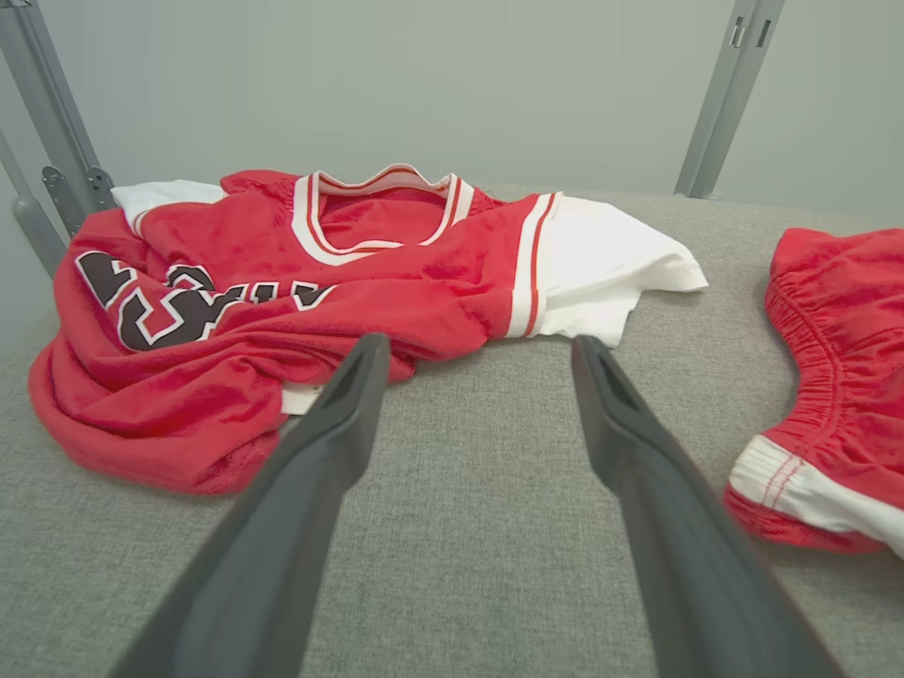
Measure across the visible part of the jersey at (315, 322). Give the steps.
True size ≈ 33.1 cm
Endpoints: (42, 354), (704, 278)
Apparent size = √((704 - 42)² + (354 - 278)²) = 666 px
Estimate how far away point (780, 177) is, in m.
0.713
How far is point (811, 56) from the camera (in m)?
0.605
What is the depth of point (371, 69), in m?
0.603
